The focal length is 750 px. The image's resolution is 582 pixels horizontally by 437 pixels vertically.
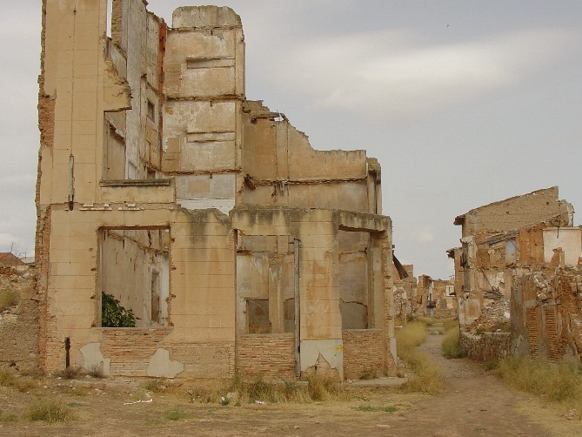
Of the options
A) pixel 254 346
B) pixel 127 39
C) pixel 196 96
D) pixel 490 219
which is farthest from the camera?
pixel 490 219

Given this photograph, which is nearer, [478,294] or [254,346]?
[254,346]

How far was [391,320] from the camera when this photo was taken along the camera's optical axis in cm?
1878

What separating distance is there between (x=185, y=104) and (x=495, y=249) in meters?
16.9

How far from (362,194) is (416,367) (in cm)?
964

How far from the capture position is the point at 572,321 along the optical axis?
1637 centimetres

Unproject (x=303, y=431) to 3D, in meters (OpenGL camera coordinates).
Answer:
(0.19, -3.25, -11.54)

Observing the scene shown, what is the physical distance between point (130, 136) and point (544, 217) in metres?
23.6

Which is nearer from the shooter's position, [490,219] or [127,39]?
[127,39]

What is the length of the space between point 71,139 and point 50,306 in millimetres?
3920

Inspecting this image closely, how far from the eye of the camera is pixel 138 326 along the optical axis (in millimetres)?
22497

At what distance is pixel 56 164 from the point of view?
58.2 ft

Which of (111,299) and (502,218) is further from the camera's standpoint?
(502,218)

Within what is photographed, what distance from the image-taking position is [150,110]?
25.5 metres

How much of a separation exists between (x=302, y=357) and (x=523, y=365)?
5.74 meters

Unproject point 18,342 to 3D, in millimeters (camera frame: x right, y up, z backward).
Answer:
(-6134, -2793, -17090)

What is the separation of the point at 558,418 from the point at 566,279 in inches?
192

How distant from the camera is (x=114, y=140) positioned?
66.4 ft

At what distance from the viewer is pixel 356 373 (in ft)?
58.3

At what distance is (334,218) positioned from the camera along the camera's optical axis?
692 inches

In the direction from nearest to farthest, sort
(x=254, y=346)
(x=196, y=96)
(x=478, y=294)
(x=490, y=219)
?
(x=254, y=346)
(x=196, y=96)
(x=478, y=294)
(x=490, y=219)

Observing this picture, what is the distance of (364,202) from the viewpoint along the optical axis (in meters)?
28.1

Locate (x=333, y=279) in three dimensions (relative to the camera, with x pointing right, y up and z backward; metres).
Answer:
(0.98, -1.39, -17.36)
